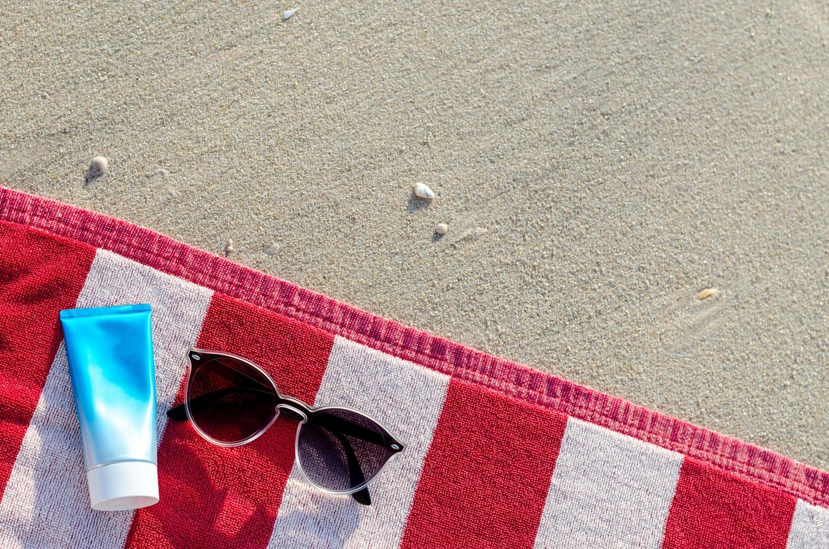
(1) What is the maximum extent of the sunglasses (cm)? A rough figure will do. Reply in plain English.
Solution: It comes to about 14 cm.
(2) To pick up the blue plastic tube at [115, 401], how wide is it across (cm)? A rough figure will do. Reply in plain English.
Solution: Around 5 cm, I'd say.
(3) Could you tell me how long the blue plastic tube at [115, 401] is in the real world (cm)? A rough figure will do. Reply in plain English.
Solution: Probably 13 cm.
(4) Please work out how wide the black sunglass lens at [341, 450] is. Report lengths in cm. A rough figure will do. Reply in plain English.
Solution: Maybe 5 cm.
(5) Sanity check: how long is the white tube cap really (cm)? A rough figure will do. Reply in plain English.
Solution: Probably 4 cm.
